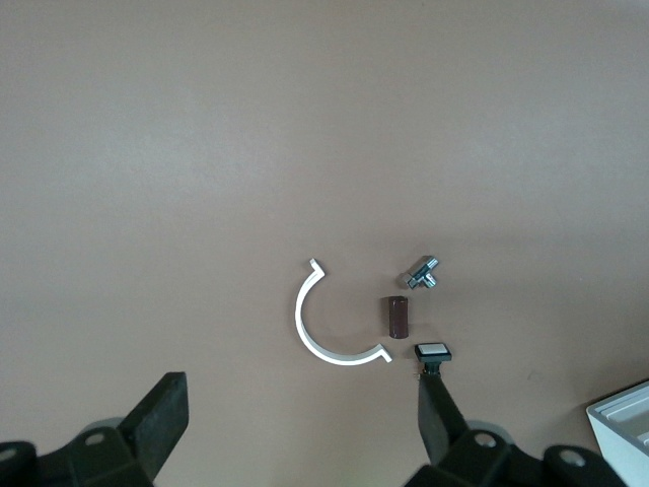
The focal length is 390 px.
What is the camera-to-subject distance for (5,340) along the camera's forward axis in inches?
23.68

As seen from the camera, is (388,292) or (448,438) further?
(388,292)

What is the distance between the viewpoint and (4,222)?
0.576 meters

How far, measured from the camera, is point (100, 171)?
57.2cm

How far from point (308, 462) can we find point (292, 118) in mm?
553

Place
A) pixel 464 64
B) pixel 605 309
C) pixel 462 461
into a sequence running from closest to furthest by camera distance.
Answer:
1. pixel 462 461
2. pixel 464 64
3. pixel 605 309

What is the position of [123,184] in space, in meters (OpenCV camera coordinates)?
(-0.301, -0.094, 0.576)

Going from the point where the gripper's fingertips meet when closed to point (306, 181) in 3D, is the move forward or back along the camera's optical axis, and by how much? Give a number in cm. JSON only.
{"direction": "forward", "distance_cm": 42.3}

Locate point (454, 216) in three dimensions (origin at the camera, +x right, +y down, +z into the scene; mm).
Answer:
(196, -48, 605)

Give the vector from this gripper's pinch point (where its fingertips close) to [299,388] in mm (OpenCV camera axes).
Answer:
(-35, 164, 470)

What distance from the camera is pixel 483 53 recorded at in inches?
22.49

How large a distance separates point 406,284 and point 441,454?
0.503m

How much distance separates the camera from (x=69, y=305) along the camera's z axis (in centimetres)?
59.8

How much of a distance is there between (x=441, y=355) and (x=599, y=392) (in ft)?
0.987

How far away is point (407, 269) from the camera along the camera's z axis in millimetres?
613

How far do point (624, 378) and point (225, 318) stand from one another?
0.670 metres

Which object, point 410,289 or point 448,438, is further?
point 410,289

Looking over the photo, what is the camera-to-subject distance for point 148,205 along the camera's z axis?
1.909 ft

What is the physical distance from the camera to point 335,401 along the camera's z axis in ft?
2.099

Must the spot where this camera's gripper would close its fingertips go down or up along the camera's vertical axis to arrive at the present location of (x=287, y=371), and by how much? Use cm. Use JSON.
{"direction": "down", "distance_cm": 13.6}

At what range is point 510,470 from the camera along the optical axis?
99 millimetres

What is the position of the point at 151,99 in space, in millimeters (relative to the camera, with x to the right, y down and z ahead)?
(-253, -212, 560)

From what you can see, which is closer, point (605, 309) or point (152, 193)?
point (152, 193)

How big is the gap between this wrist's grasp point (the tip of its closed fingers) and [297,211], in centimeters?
44.6

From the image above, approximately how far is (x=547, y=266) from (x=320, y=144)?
405 mm

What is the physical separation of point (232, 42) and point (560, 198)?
544 millimetres

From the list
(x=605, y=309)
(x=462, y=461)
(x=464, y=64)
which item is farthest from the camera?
(x=605, y=309)
